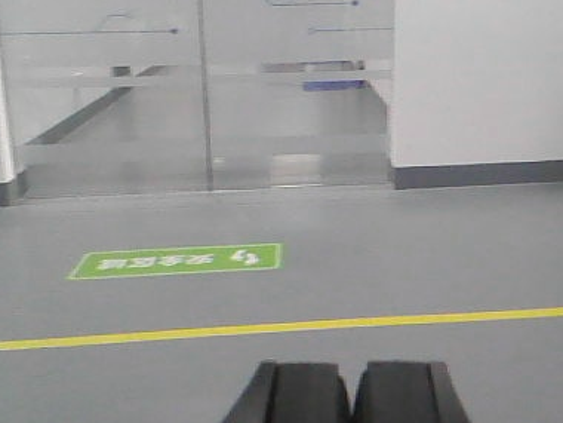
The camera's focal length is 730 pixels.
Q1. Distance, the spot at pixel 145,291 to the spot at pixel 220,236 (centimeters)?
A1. Around 57 centimeters, point to point.

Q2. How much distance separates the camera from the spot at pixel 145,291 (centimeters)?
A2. Somewhere near 251 centimeters.

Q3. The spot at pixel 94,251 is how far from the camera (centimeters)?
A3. It's roughly 291 centimeters from the lens.

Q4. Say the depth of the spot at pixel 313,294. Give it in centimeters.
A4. 241 centimeters or so.

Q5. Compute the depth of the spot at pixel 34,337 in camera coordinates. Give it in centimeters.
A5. Approximately 224 centimeters.

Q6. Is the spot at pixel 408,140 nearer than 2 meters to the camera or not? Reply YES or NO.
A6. NO

